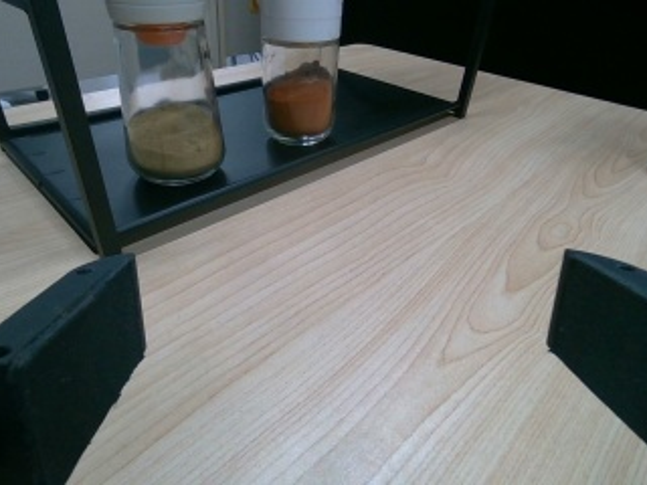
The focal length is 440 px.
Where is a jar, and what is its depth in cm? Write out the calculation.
Location: (168, 106)
Opposite edges: (122, 95), (212, 84)
Apparent span = sqrt((212 - 122)^2 + (95 - 84)^2) = 91 px
Actual span: about 6.0 cm
Distance = focal length * actual span / apparent span = 440 * 6.0 / 91 = 29.0 cm
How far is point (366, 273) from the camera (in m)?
0.267
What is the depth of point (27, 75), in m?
1.438
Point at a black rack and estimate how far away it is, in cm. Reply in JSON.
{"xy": [142, 211], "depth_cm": 30.0}
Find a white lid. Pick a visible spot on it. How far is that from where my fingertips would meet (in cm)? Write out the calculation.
Where the fingertips would meet: pixel (336, 272), depth: about 11.4 cm
White lid: pixel (298, 21), depth: about 33.6 cm
Forward = object depth - fingertip depth = 33.6 - 11.4 = 22.2 cm
Right of the fingertips: about -1.0 cm
Down from the fingertips: about -17.8 cm
Straight-line distance = sqrt(forward^2 + right^2 + down^2) = sqrt(22.2^2 + (-1.0)^2 + (-17.8)^2) = 28.5 cm
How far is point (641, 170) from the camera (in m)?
0.404
